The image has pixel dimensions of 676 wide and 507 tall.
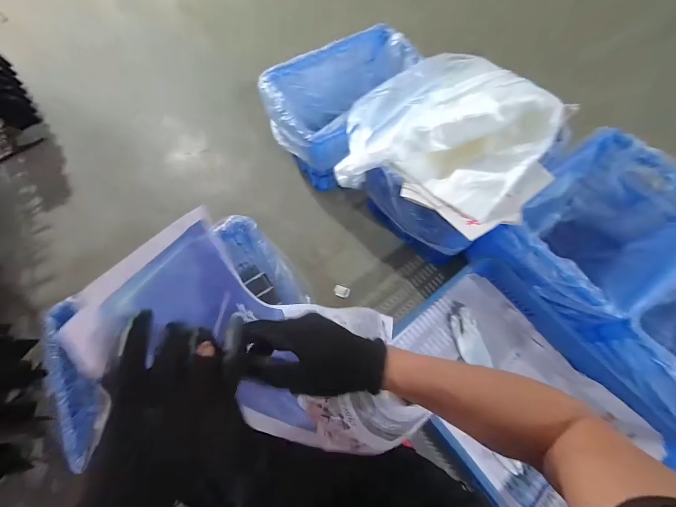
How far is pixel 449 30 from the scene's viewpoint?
1.525 m

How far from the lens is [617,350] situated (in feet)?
2.166

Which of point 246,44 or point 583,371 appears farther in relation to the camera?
point 246,44

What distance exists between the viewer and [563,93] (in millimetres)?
1090

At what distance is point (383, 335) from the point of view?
0.646 metres

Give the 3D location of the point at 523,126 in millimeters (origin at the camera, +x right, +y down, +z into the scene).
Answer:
(422, -289, 655)

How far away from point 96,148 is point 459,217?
1.317 m

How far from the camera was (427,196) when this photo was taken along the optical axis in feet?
2.374

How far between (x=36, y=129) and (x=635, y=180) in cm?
217.4

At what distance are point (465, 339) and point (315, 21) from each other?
5.902ft

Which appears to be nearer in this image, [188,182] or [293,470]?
[293,470]

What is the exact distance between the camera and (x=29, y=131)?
1186 mm

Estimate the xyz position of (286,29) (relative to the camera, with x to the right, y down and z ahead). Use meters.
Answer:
(-0.286, -1.245, 1.602)

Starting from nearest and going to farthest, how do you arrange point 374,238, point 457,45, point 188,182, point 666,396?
point 666,396 → point 374,238 → point 188,182 → point 457,45

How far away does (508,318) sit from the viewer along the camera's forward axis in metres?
0.808

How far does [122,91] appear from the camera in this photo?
1.120m

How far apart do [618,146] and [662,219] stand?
0.798 feet

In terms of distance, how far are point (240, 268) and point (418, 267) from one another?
1.843 ft

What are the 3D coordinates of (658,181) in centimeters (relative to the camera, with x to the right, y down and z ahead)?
(88.4, -19.8, 79.5)

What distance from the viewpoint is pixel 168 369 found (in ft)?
0.740

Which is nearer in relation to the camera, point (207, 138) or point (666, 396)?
point (666, 396)

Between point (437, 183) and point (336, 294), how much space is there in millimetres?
434

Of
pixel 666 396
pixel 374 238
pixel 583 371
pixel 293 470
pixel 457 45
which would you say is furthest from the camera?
pixel 457 45
